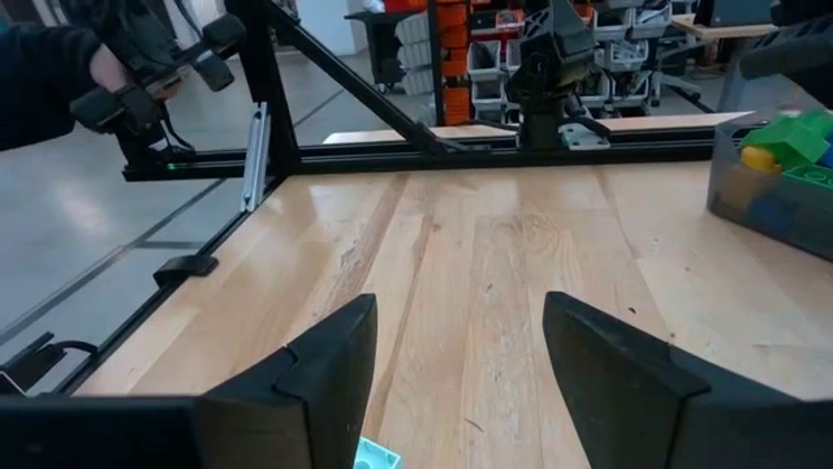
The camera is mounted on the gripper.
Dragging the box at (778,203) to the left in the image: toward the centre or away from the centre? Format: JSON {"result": "toward the centre"}
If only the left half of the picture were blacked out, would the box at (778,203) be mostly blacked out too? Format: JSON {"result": "no"}
